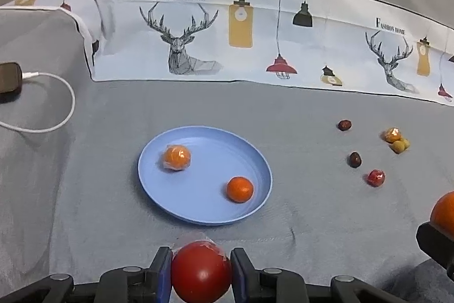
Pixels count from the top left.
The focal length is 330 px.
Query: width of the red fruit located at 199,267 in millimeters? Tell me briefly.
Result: Maybe 24 mm.
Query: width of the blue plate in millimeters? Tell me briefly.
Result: Maybe 202 mm.
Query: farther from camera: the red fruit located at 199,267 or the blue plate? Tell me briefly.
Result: The blue plate is farther.
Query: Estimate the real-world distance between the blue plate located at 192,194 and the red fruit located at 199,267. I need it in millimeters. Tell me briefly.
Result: It's about 360 mm.
